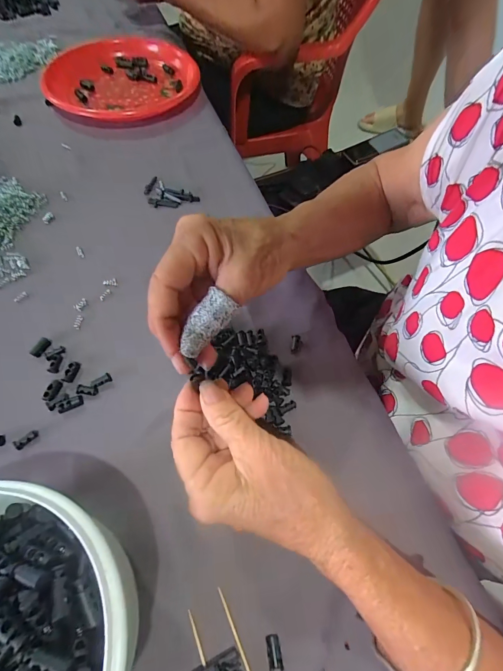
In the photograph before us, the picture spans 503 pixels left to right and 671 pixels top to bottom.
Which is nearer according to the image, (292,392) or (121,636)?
(121,636)

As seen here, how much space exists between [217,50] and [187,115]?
0.961 ft

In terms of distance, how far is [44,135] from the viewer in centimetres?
46.4

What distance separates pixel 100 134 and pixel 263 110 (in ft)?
1.29

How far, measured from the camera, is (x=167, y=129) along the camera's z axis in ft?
1.56

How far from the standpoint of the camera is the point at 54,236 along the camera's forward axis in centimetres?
37.9

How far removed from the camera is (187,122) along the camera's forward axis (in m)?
0.48

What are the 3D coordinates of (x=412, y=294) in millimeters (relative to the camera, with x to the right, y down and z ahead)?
(139, -35, 283)

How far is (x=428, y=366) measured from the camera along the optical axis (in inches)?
9.85

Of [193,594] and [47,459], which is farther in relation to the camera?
[47,459]

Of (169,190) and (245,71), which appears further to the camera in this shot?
(245,71)

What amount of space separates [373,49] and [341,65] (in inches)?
25.63

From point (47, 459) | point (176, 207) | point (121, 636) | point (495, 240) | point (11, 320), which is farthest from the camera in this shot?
point (176, 207)

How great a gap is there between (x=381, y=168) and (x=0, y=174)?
17.61 inches

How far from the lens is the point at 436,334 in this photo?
24.9 cm

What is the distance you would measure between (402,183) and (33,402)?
37.2 cm

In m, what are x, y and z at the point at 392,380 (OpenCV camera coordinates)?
(0.136, 0.043, 0.314)

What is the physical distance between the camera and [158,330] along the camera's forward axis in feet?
0.65

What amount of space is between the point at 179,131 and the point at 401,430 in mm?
469

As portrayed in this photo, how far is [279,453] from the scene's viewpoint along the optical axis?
0.612 ft

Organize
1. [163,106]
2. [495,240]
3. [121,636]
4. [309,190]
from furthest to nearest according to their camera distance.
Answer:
[309,190], [163,106], [495,240], [121,636]

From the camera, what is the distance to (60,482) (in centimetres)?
25.4

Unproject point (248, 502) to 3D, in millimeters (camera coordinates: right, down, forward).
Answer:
(-1, 90, 177)
